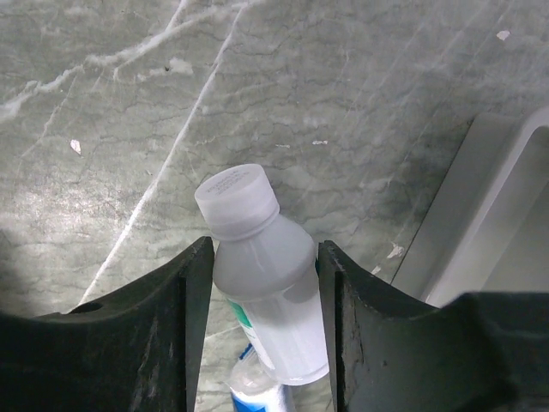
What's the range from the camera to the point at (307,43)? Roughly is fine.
14cm.

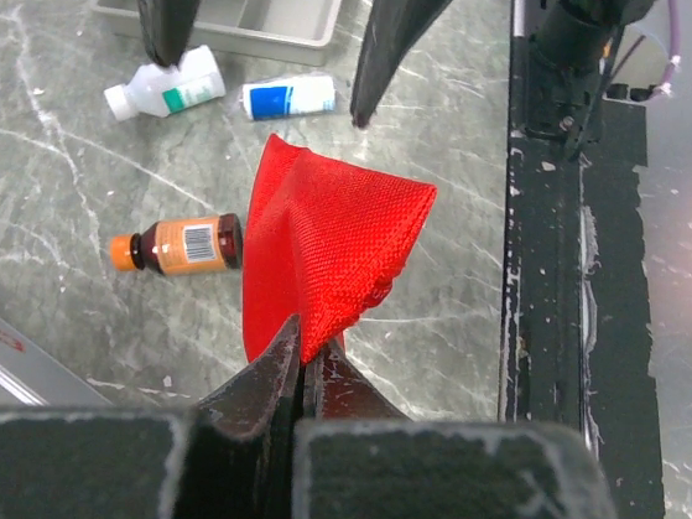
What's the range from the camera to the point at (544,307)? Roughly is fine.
40cm.

